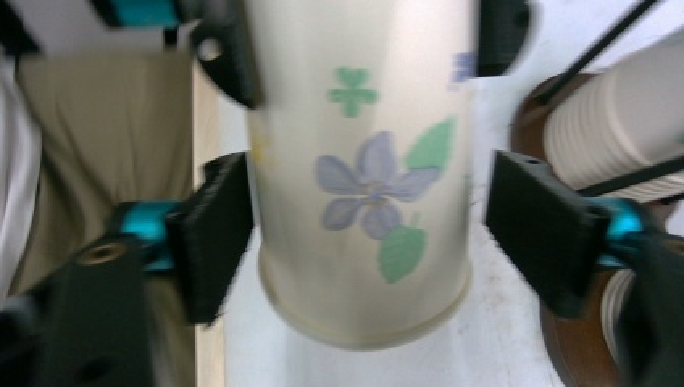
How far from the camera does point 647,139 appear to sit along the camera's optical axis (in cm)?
15.2

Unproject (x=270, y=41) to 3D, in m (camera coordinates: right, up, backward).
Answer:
(-0.014, 0.030, -0.070)

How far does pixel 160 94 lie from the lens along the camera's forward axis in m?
0.31

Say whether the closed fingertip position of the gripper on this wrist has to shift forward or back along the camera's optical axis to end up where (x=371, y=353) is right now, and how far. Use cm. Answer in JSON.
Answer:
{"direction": "forward", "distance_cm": 6.5}

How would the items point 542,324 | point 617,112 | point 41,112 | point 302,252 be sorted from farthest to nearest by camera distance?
point 41,112 > point 542,324 > point 617,112 > point 302,252

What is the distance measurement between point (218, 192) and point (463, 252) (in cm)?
6.8

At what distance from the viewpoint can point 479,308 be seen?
18.8cm

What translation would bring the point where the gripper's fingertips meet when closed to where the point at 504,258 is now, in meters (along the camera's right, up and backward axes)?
(0.083, -0.031, -0.085)

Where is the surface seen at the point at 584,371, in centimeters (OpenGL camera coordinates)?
(12.2, -9.0, -17.4)

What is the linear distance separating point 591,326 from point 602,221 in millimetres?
150

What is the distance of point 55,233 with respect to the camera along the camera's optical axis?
25.5 cm

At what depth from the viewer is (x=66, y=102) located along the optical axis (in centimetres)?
29.3

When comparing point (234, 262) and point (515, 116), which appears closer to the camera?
point (234, 262)

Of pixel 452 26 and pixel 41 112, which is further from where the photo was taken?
pixel 41 112

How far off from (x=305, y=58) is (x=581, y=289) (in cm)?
7.6

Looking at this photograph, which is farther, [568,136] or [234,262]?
[568,136]

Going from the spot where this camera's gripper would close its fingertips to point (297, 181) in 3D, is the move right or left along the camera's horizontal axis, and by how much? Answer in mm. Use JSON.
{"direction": "left", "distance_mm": 19}

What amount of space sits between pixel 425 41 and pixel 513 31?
34 millimetres

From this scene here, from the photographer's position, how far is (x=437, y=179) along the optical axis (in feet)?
0.27

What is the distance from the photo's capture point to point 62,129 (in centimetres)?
28.7

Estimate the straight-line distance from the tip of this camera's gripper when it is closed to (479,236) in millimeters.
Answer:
113

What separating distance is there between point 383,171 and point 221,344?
5.52 inches

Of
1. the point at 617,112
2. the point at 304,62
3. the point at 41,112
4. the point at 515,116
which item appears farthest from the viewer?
the point at 41,112

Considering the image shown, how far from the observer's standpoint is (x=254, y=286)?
180mm

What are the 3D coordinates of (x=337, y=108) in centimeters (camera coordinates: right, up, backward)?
(-0.1, 1.7, -7.1)

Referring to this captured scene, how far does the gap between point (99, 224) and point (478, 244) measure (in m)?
0.28

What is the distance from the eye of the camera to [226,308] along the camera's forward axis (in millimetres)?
176
